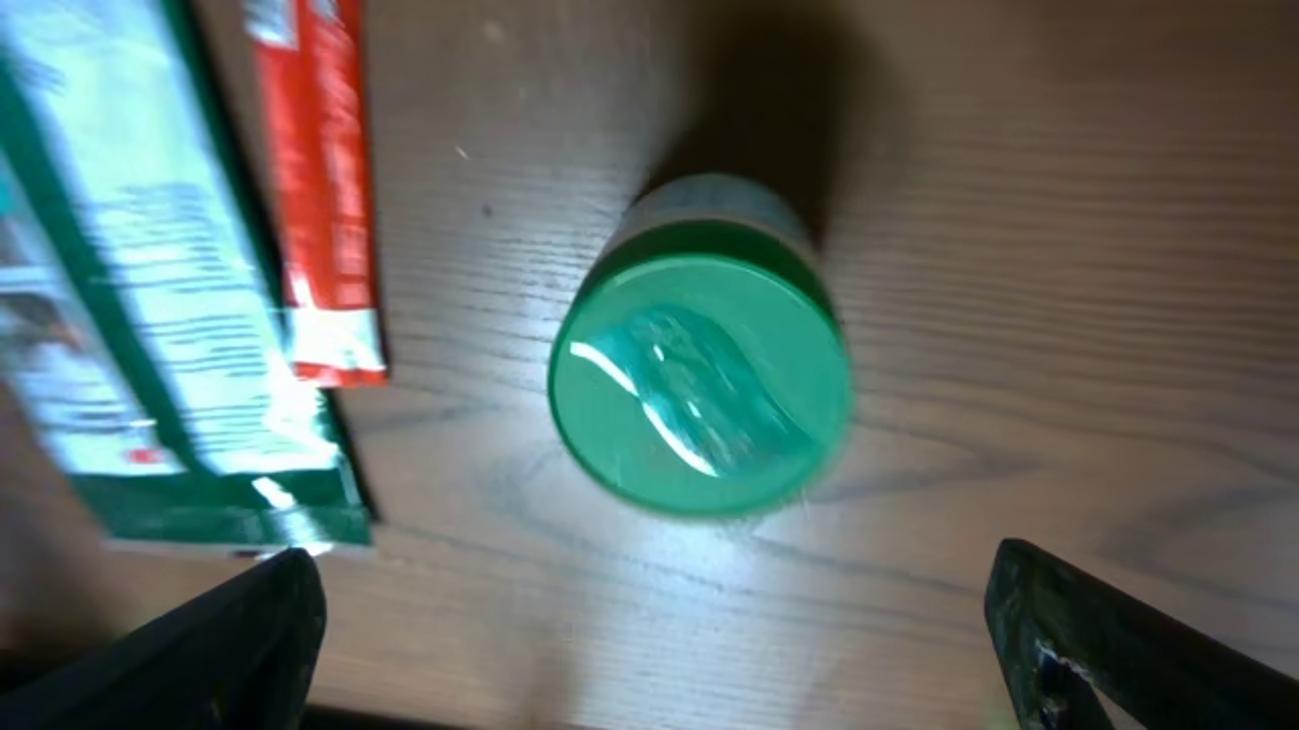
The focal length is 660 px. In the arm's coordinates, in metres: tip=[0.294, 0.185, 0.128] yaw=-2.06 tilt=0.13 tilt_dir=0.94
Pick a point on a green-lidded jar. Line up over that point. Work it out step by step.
Green-lidded jar: at (701, 372)
Where the gripper would land: (674, 433)
Error right in the image: about 0.005 m
Error up in the image: about 0.014 m
Image right, in the arm's axes = (cos(yaw), sin(yaw)) = (cos(-2.06), sin(-2.06)) = (-0.470, -0.883)
Image up, in the arm's axes = (-sin(yaw), cos(yaw)) = (0.883, -0.470)
Move = error right * image right + error up * image up = 0.005 * (-0.470, -0.883) + 0.014 * (0.883, -0.470) = (0.010, -0.011) m
New position = tip + move = (0.294, 0.185) + (0.010, -0.011) = (0.304, 0.174) m
Length of the move = sqrt(0.010^2 + (-0.011)^2) = 0.015 m
Lined up already (within 0.02 m)? 0.015 < 0.02, so yes
